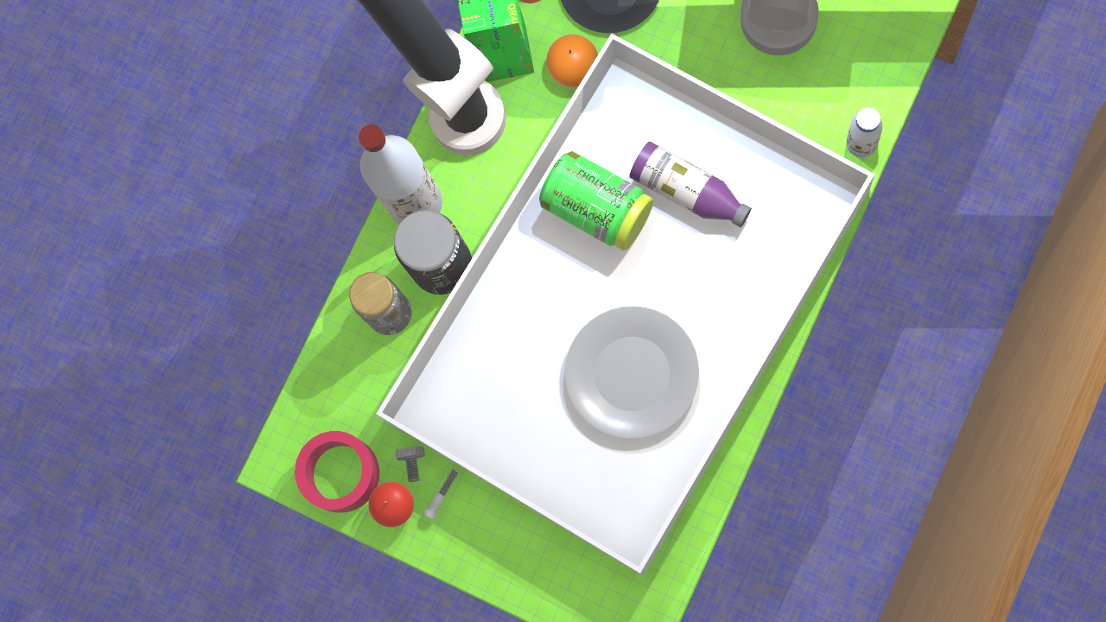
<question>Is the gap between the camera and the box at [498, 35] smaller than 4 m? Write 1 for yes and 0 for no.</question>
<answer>1</answer>
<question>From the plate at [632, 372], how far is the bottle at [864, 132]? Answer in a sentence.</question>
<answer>Between the plate at [632, 372] and the bottle at [864, 132], the distance is 0.44 m.</answer>
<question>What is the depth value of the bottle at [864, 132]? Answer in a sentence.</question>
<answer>From where the picture was taken, the bottle at [864, 132] is about 2.20 m away.</answer>
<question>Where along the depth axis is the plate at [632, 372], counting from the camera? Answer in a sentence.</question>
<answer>The distance between the lens and the plate at [632, 372] is 2.25 m.</answer>
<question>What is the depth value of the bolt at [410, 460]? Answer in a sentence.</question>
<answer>The bolt at [410, 460] sits 2.23 m from the camera.</answer>
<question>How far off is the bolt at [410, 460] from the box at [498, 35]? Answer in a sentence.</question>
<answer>Taking depth into account, the box at [498, 35] and the bolt at [410, 460] are 0.57 m apart.</answer>
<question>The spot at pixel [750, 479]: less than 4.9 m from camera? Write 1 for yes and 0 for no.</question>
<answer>1</answer>
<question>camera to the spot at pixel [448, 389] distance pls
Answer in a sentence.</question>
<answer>The range from the camera to the spot at pixel [448, 389] is 2.27 m.</answer>
